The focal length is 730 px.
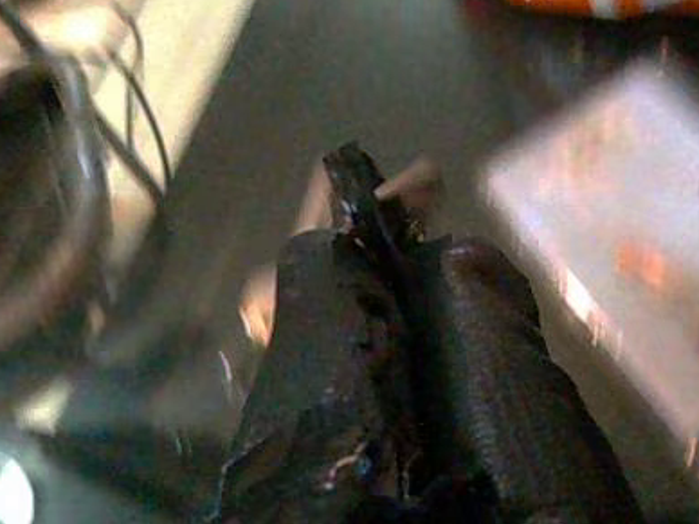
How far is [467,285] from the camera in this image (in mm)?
78

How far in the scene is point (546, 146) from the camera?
0.607ft

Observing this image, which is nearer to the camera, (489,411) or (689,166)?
(489,411)

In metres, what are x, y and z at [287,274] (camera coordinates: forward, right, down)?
(0.083, -0.007, 0.001)

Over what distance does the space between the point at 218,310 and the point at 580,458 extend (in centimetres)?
15.8

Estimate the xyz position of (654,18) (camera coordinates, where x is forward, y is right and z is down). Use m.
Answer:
(0.189, 0.081, -0.064)

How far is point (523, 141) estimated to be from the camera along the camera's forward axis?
0.188 metres

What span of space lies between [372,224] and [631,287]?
96 millimetres

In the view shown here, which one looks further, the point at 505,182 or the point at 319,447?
the point at 505,182

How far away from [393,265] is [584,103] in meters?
0.120

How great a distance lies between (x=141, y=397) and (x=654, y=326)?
138 mm

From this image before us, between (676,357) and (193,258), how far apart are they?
0.437ft

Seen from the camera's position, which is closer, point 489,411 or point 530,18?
point 489,411

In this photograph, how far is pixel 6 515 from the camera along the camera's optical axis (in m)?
0.222

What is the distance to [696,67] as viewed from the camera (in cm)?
17.9

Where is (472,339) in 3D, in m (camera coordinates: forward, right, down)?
(0.070, 0.012, 0.007)

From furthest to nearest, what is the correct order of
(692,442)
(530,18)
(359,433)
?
(530,18)
(692,442)
(359,433)

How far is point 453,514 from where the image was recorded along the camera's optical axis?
0.062m

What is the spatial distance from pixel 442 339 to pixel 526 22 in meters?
0.157

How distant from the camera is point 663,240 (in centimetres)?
16.6

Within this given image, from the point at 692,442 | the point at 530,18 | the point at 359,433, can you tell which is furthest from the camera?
the point at 530,18

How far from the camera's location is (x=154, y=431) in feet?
0.682

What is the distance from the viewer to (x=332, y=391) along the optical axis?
6.3cm
